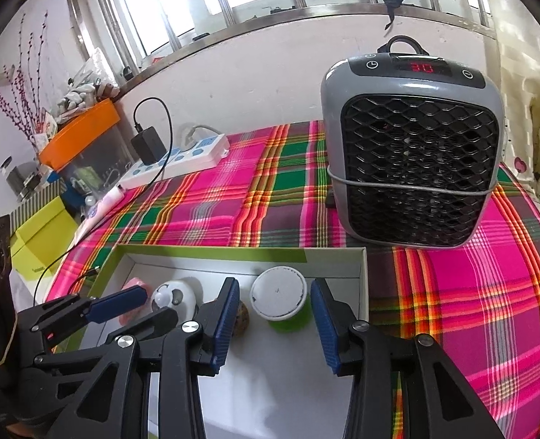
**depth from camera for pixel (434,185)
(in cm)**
10

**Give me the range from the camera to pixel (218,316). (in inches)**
3

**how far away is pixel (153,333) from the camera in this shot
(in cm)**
11

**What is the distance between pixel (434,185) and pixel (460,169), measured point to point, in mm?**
19

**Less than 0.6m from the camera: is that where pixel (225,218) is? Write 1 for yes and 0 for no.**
1

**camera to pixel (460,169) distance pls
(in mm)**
85

